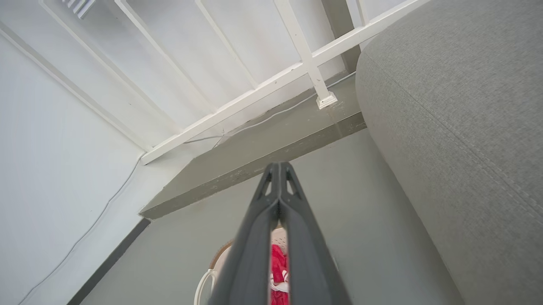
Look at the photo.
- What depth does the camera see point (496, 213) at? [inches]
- It's about 6.0in away.
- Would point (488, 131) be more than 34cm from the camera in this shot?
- No.
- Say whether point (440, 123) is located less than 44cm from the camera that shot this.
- Yes.
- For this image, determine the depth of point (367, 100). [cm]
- Roughly 37.9cm from the viewpoint.
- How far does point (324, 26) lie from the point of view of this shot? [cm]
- It's 80.9cm away.
